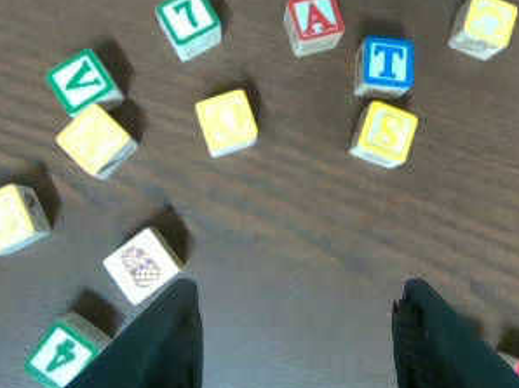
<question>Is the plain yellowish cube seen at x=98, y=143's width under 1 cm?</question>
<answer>no</answer>
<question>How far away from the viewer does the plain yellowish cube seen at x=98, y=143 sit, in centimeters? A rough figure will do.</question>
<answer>32</answer>
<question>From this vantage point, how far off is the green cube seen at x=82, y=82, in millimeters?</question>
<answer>324</answer>
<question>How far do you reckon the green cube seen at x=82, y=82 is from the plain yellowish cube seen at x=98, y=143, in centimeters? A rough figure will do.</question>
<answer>4</answer>
